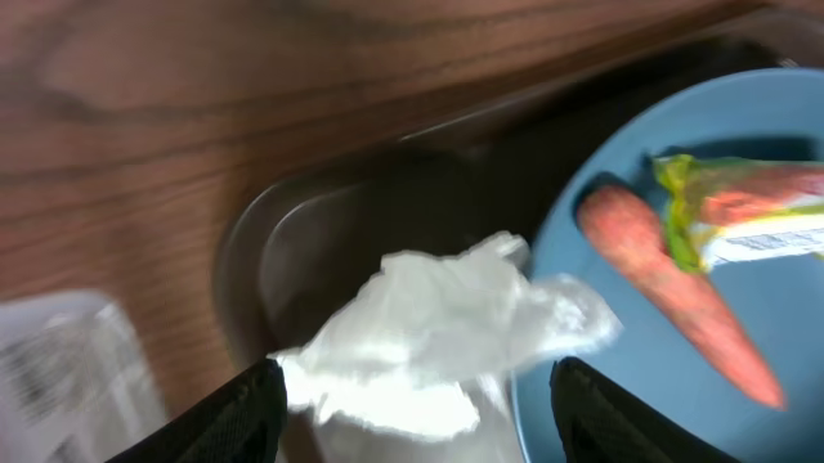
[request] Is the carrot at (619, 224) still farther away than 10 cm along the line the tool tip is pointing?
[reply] No
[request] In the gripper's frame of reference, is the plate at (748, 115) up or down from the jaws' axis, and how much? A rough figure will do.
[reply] 4 cm up
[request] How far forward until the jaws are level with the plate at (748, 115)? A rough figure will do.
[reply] 10 cm
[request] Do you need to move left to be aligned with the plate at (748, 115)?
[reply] No
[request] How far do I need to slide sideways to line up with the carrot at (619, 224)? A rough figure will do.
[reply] 8 cm right
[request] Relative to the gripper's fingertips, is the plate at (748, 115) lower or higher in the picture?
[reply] Higher
